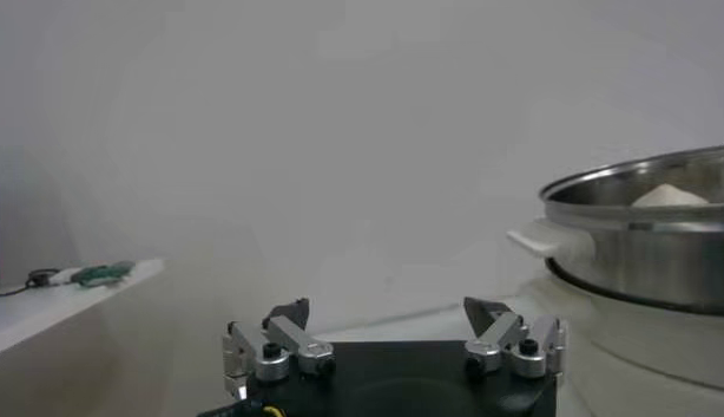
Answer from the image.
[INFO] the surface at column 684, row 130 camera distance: 63.2 cm
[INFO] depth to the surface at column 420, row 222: 68.5 cm
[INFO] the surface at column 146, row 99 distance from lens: 68.7 cm
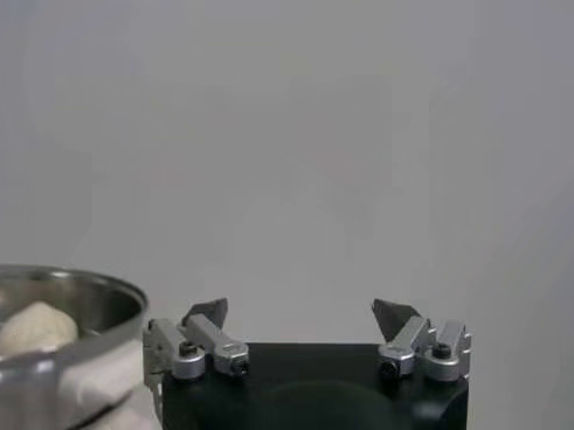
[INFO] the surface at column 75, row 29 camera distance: 73.2 cm
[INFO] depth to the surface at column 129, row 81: 69.3 cm
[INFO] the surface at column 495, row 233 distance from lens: 51.6 cm
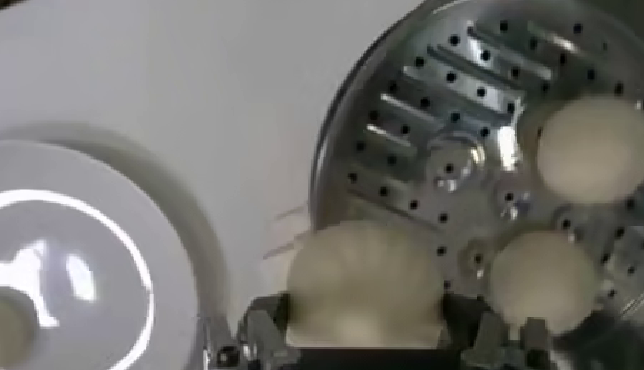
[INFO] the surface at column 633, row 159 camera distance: 29.7 cm
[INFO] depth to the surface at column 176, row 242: 46.4 cm
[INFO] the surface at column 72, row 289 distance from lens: 48.8 cm
